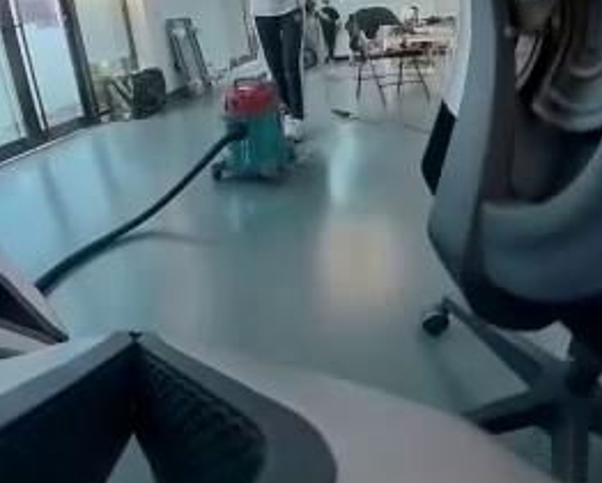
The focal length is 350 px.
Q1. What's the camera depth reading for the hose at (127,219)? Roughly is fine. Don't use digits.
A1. one hundred twenty-nine centimetres

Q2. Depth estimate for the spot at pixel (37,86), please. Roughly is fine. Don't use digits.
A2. two hundred twenty centimetres

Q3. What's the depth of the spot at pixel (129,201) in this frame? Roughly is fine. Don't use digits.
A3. one hundred forty-four centimetres

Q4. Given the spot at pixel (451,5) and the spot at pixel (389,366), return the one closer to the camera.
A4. the spot at pixel (389,366)

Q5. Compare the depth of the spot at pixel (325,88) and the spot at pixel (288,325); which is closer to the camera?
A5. the spot at pixel (288,325)

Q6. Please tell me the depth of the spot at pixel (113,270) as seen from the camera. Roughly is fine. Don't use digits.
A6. one hundred one centimetres

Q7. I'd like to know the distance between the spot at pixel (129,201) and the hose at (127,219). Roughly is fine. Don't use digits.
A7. twenty centimetres

